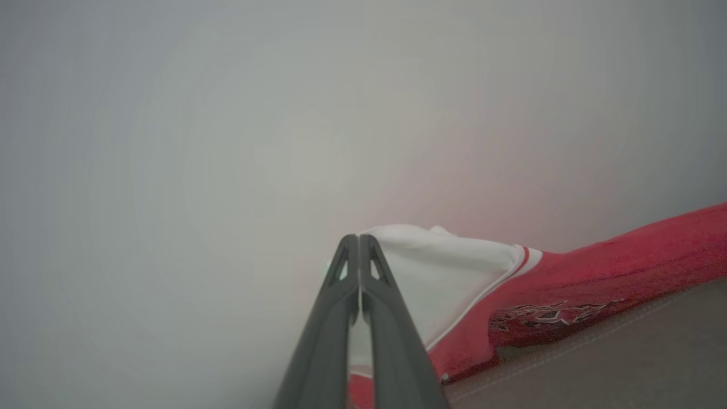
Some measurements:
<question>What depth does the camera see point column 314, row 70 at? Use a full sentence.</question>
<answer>From the lens, point column 314, row 70 is about 222 mm away.</answer>
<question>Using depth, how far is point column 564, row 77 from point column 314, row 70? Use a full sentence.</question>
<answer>The straight-line distance between point column 564, row 77 and point column 314, row 70 is 188 mm.</answer>
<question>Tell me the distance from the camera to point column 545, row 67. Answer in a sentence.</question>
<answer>The camera's distance to point column 545, row 67 comes out to 199 mm.</answer>
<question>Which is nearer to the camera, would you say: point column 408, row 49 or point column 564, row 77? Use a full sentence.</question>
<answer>Between point column 408, row 49 and point column 564, row 77, the one closer to the camera is point column 564, row 77.</answer>
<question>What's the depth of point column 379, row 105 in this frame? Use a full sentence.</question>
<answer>The camera is separated from point column 379, row 105 by 210 mm.</answer>
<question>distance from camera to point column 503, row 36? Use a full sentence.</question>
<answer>In camera coordinates, point column 503, row 36 has a depth of 241 mm.</answer>
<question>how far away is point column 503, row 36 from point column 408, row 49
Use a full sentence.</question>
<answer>The distance separating point column 408, row 49 and point column 503, row 36 is roughly 87 mm.</answer>
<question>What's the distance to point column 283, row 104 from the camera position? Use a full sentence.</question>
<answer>Relative to the camera, point column 283, row 104 sits at a depth of 223 mm.</answer>
